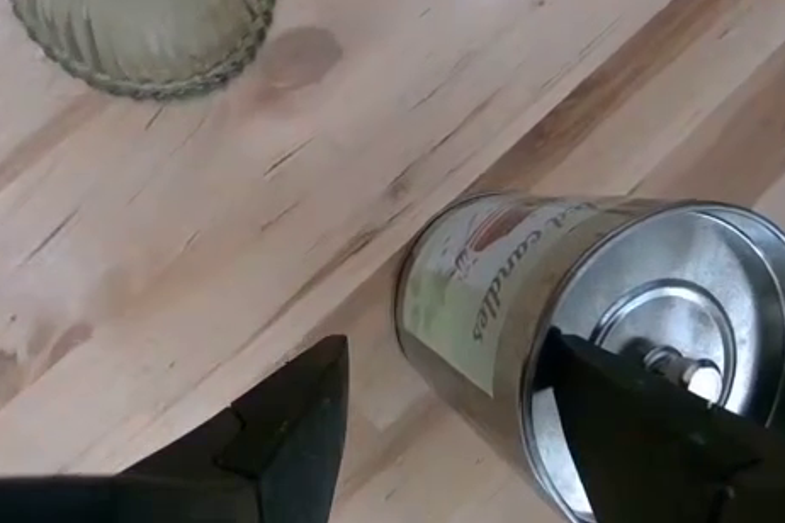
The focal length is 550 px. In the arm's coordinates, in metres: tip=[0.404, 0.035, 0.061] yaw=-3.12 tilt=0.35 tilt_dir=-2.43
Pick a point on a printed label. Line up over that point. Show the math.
Printed label: pixel (490, 241)
Spot straight below the gripper: (379, 292)
Error right in the picture ≈ 0.016 m
Error up in the picture ≈ 0.021 m
Picture right, in the arm's axes = (cos(yaw), sin(yaw)) = (cos(-3.12), sin(-3.12)) = (-1.000, -0.022)
Picture up, in the arm's axes = (-sin(yaw), cos(yaw)) = (0.022, -1.000)
Move = error right × picture right + error up × picture up = 0.016 × (-1.000, -0.022) + 0.021 × (0.022, -1.000) = (-0.016, -0.021) m
Goal = tip + move = (0.404, 0.035) + (-0.016, -0.021) = (0.388, 0.014) m
Length of the move = √((-0.016)² + (-0.021)²) = 0.026 m
Lined up already (within 0.02 m)? 0.026 ≥ 0.02, so no
